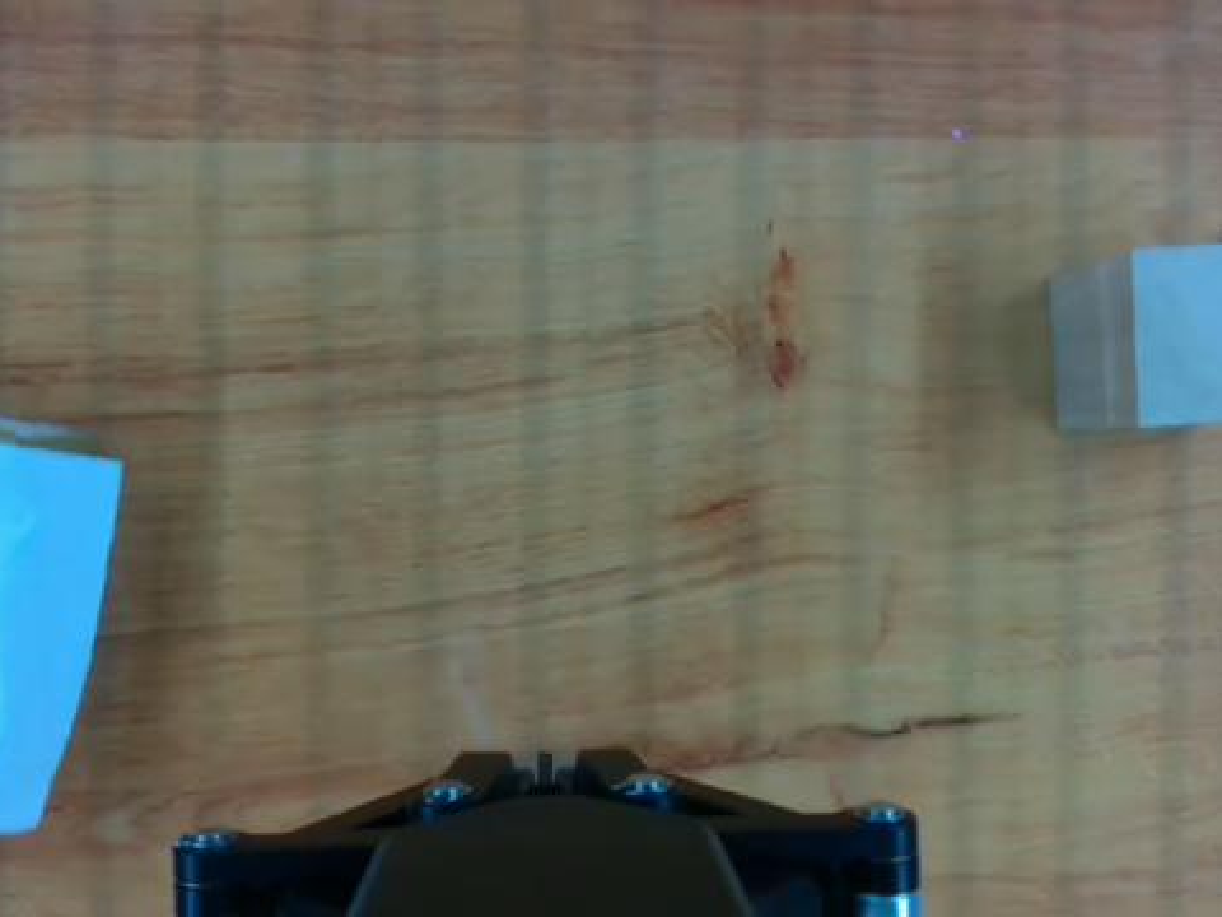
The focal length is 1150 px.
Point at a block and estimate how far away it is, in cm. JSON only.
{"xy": [1187, 322], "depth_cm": 37.4}
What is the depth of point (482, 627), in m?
0.433
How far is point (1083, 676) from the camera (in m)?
0.437
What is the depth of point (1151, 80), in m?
0.434
